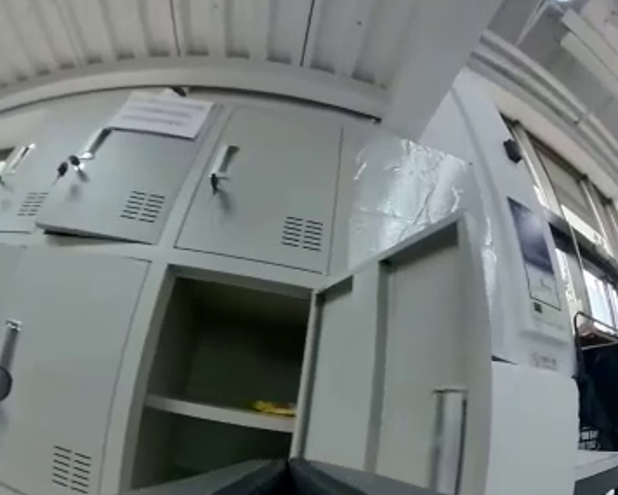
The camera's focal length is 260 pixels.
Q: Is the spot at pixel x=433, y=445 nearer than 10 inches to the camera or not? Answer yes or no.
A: Yes
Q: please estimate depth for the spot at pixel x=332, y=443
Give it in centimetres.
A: 24.6 centimetres or so.
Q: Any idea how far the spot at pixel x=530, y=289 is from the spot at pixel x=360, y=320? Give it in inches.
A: Just about 57.5 inches.
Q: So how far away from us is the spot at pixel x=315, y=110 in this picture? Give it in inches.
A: It's 61.8 inches away.
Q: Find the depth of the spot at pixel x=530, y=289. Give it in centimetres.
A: 120.8 centimetres.
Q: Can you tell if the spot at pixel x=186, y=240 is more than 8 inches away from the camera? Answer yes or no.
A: Yes
